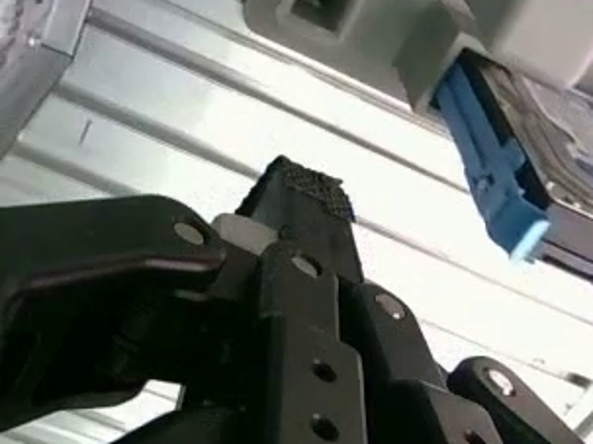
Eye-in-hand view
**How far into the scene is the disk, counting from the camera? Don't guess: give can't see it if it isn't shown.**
I'd estimate 264 millimetres.

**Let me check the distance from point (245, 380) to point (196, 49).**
Somewhere around 283 millimetres.

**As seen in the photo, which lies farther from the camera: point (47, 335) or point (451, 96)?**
Point (451, 96) is deeper.

